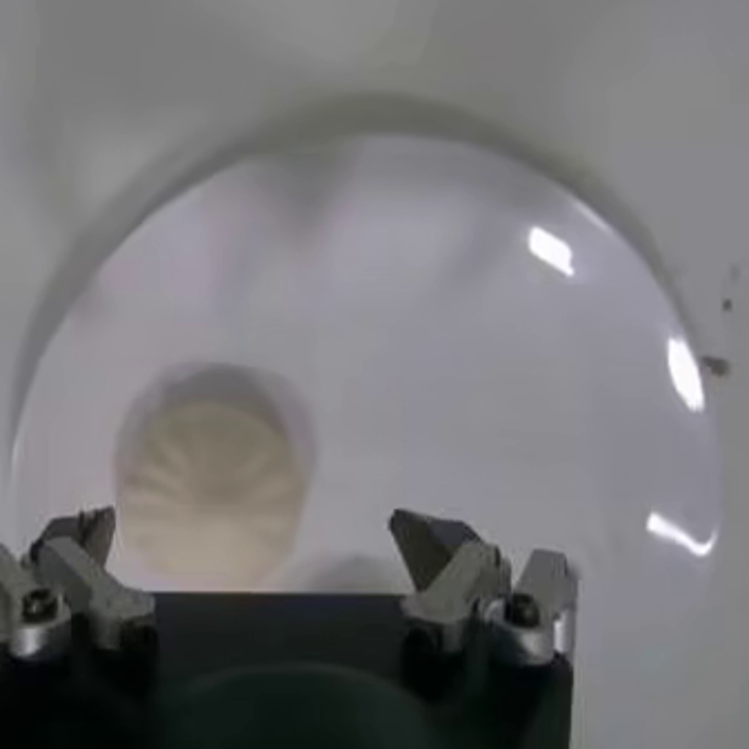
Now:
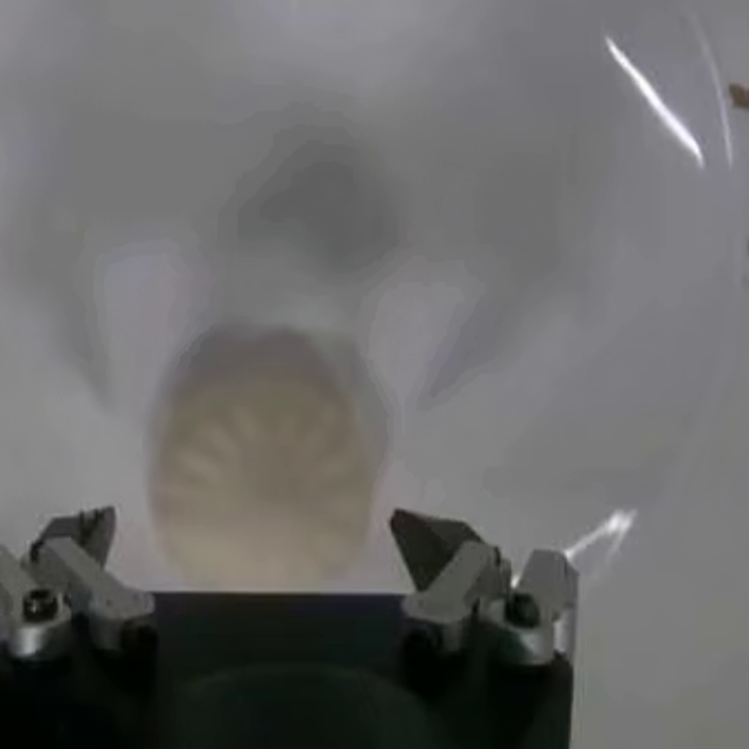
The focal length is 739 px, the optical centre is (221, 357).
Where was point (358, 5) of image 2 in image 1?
[429, 304]
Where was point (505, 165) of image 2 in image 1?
[538, 422]
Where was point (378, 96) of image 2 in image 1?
[442, 370]
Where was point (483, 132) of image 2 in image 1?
[521, 397]
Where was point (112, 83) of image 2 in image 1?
[239, 362]
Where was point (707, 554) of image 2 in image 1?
[694, 721]
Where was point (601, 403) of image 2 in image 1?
[610, 605]
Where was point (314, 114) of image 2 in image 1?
[392, 384]
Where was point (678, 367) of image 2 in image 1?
[671, 579]
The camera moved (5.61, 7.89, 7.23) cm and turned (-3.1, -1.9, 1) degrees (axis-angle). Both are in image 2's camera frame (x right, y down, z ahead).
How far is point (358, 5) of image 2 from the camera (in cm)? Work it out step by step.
Match in image 1: (429, 304)
Lens distortion: small
With the camera's turn undone = (429, 304) rotated by (3.1, 1.9, -1) degrees = (456, 259)
Parallax in y = 259 − 5 = 254 px
Pixels from centre = 259 − 357 = -98 px
Depth = (focal length × move down − pixels from centre × move ahead) ÷ parallax = (739 × 7.89 − (-98) × 7.23) ÷ 254 = (5830.71 − (-708.54)) ÷ 254 = 6539.25 ÷ 254 = 25.7 cm
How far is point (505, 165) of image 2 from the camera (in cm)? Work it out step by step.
Match in image 1: (538, 422)
Lens distortion: small
With the camera's turn undone = (538, 422) rotated by (3.1, 1.9, -1) degrees = (567, 377)
Parallax in y = 377 − 165 = 212 px
Pixels from centre = 377 − 357 = 20 px
Depth = (focal length × move down − pixels from centre × move ahead) ÷ parallax = (739 × 7.89 − 20 × 7.23) ÷ 212 = (5830.71 − 144.6) ÷ 212 = 5686.11 ÷ 212 = 26.8 cm
